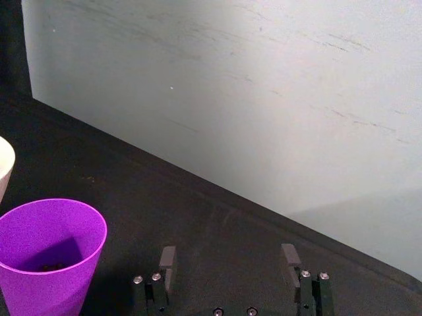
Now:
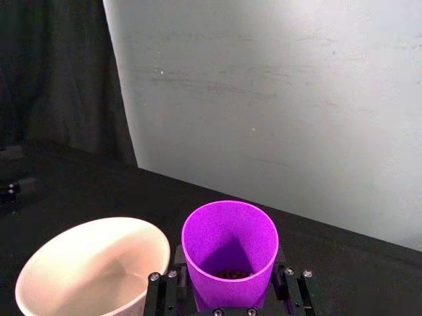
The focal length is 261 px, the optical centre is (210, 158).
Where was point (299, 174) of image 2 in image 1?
[206, 143]
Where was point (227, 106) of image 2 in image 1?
[149, 57]
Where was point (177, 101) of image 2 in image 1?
[94, 36]
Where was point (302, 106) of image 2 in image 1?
[223, 75]
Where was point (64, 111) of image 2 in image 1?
out of view
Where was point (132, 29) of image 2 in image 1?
out of view
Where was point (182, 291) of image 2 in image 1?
on the gripper
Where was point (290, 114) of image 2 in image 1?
[210, 80]
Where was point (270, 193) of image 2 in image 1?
[176, 158]
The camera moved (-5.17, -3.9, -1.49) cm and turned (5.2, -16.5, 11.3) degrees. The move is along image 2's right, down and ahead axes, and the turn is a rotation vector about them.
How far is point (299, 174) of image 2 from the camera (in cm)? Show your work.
Same point in image 1: (206, 143)
Lens distortion: small
With the camera's turn undone = (206, 143) rotated by (-5.2, 16.5, -11.3) degrees = (282, 160)
Disparity in x = 282 - 299 = -17 px
Pixels from centre = 282 - 210 = 72 px
Depth = (focal length * move right - pixels from centre * move ahead) / disparity = (261 * (-5.17) - 72 * (-1.49)) / (-17) = (-1349.37 - (-107.28)) / (-17) = -1242.09 / (-17) = 73.1 cm
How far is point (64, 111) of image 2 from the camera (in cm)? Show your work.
Same point in image 1: out of view, so can't triangulate
Depth ≈ 82.7 cm
